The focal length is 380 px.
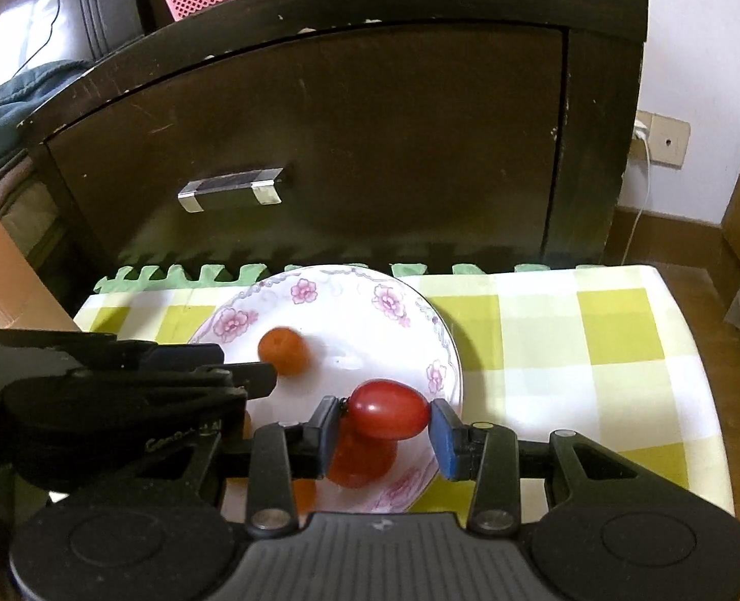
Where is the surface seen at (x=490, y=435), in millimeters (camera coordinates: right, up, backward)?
(31, -35, -90)

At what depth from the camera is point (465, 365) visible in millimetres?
225

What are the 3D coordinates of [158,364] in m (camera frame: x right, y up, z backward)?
(-0.108, -0.032, -0.171)

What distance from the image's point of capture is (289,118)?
0.728 ft

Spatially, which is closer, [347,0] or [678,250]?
[347,0]

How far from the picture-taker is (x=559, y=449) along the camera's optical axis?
0.077m

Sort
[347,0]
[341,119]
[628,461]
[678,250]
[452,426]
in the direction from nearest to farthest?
[628,461] → [452,426] → [347,0] → [341,119] → [678,250]

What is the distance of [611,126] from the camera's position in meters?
0.173

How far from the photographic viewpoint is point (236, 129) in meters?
0.233

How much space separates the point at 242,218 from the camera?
0.961 ft

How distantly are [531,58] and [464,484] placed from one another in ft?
0.764

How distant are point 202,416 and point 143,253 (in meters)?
0.322

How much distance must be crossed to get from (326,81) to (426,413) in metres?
0.191

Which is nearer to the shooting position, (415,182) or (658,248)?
(415,182)

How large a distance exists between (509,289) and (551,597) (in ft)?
0.765

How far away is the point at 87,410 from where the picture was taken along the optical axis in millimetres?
83

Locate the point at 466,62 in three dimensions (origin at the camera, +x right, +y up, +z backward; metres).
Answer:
(0.051, 0.132, -0.174)

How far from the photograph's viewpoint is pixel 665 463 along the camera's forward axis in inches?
5.94

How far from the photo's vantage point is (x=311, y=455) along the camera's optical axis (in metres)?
0.095

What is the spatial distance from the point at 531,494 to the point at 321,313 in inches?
6.87

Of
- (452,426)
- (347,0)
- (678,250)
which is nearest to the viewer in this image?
(452,426)

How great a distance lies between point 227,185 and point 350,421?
0.196 meters

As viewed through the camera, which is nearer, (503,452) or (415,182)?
(503,452)
